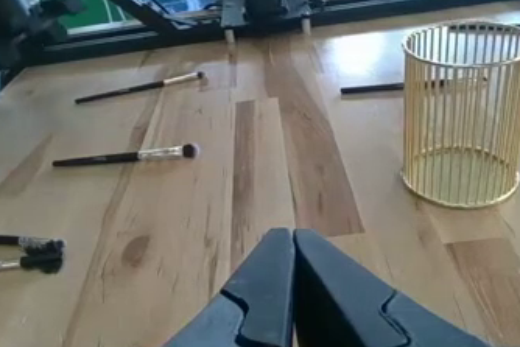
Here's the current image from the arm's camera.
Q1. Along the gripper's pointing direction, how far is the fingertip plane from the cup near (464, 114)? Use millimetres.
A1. Approx. 196 millimetres.

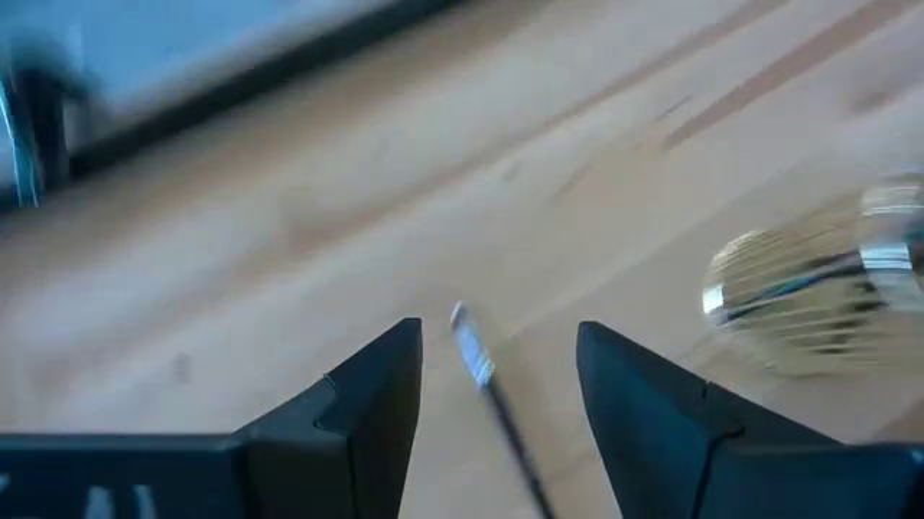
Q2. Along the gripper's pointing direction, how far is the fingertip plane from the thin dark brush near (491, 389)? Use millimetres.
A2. Approx. 105 millimetres.

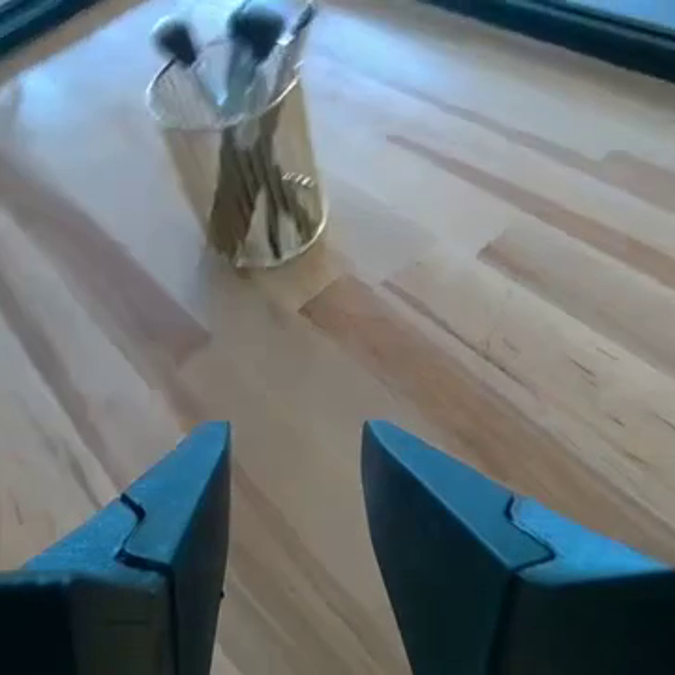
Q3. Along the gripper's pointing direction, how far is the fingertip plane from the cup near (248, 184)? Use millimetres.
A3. Approx. 230 millimetres.

